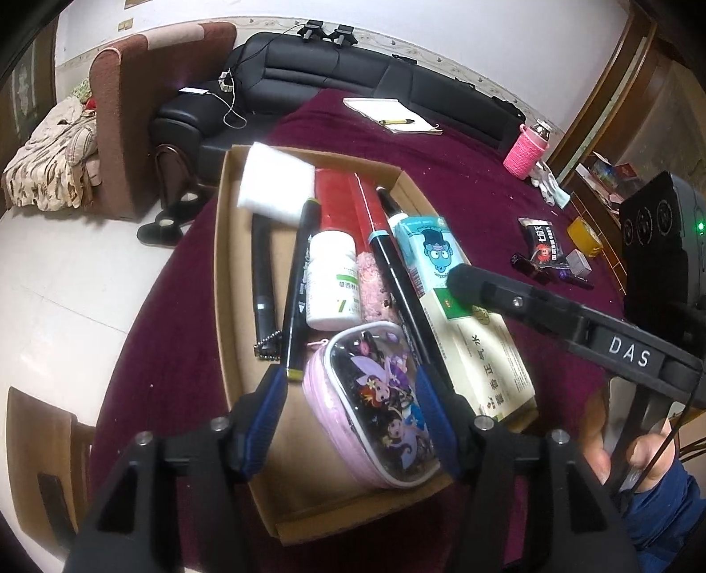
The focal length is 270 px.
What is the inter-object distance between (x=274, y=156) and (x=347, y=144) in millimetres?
205

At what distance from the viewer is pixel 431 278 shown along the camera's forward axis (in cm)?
20.9

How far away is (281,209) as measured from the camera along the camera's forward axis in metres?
0.208

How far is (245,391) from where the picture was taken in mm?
145

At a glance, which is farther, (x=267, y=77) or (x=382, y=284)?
(x=267, y=77)

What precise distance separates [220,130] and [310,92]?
50.4 centimetres

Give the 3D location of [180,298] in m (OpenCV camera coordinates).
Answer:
(-0.127, 0.008, 0.172)

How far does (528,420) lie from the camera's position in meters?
0.152

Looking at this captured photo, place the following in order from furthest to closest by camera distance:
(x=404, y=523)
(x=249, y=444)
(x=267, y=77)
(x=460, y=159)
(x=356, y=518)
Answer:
(x=267, y=77)
(x=460, y=159)
(x=404, y=523)
(x=356, y=518)
(x=249, y=444)

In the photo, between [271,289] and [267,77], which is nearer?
[271,289]

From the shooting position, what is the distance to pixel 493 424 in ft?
0.232

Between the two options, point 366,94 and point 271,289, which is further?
point 366,94

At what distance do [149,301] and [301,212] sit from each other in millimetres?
141

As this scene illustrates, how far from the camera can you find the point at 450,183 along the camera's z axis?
41.8 cm

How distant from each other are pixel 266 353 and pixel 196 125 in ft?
3.870

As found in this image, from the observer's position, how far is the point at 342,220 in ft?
0.728

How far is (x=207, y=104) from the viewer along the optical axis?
91.0 centimetres

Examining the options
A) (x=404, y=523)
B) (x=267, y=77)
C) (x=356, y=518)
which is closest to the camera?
(x=356, y=518)

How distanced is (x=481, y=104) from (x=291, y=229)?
66.05 inches

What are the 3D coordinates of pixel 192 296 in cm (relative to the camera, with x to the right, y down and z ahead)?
(-11.8, 0.6, 17.5)

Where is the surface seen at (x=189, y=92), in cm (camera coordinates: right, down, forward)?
(-78.3, -95.4, 89.1)

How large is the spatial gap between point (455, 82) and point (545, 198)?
1.131m

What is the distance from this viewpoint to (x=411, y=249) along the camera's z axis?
0.217 m
